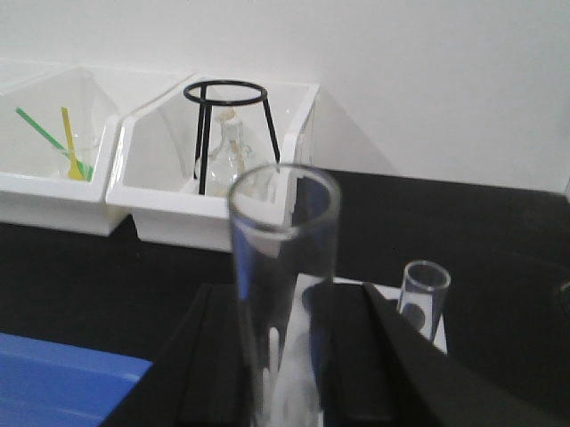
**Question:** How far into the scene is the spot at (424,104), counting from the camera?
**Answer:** 21 in.

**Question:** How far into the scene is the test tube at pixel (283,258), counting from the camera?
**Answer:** 3 in.

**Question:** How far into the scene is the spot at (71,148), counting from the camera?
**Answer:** 18 in.

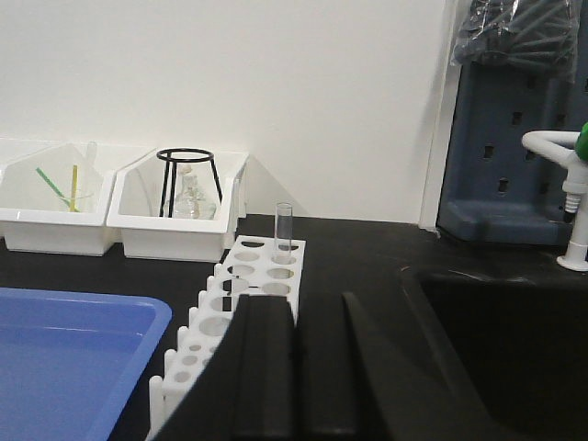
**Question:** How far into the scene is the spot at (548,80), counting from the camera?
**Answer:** 28 in.

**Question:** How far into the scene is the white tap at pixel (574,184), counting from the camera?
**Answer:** 19 in.

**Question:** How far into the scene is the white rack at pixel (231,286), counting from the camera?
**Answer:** 14 in.

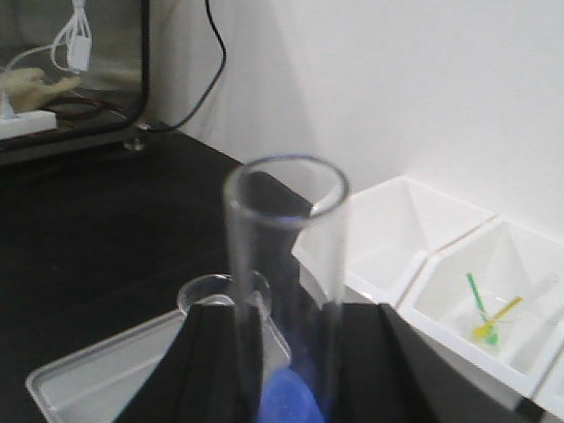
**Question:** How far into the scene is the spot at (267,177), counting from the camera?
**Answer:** 4 in.

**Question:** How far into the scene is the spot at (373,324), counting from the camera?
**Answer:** 4 in.

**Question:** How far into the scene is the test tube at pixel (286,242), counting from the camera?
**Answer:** 3 in.

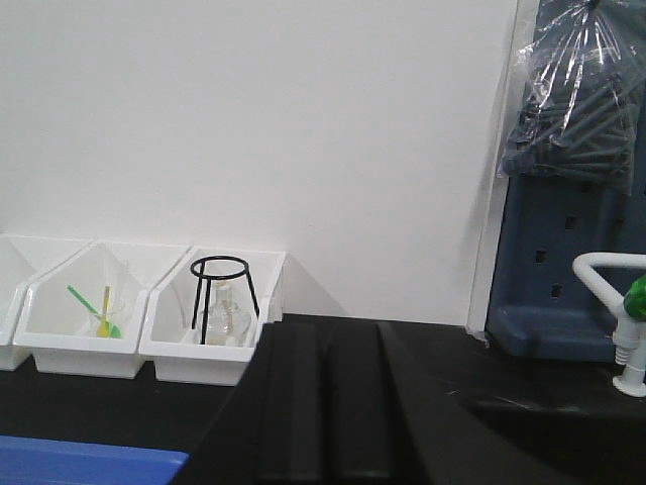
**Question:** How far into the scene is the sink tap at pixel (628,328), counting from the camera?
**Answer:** 20 in.

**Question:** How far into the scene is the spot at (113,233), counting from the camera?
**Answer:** 33 in.

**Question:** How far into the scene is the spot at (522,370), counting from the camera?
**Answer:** 29 in.

